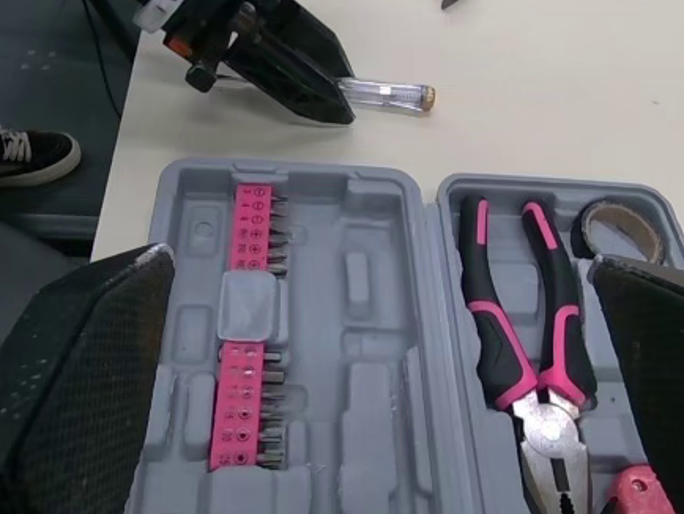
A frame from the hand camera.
* **farther of point (241,10) and point (90,484):** point (241,10)
* **distance camera to point (265,456) (mm):** 221
* **point (164,210) z-depth (mm):** 271
* **distance from point (90,484) to point (265,456) (mm):** 158
* **depth to point (553,431) (mm):** 236
* **3D dist point (553,431) to point (241,10) (mm):** 222
